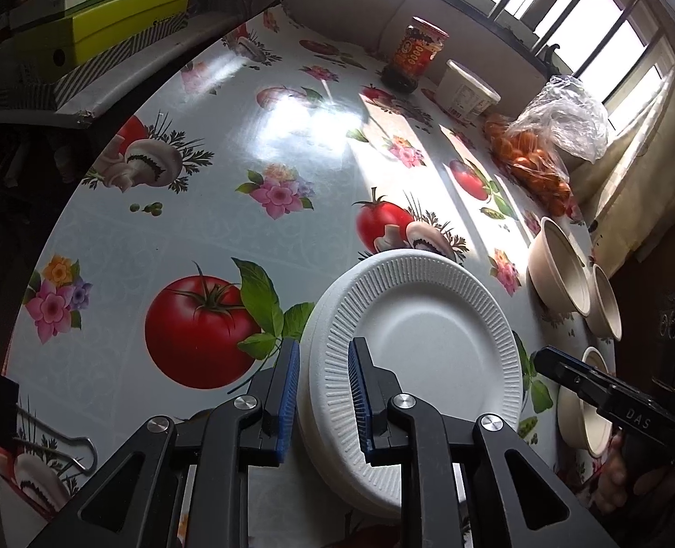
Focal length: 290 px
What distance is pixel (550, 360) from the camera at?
6 inches
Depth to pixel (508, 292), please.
11 inches
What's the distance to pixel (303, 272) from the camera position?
8 inches
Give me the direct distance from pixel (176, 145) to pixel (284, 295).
6 inches
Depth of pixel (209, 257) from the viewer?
7 inches
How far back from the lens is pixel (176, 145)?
8 inches
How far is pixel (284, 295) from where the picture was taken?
7 inches
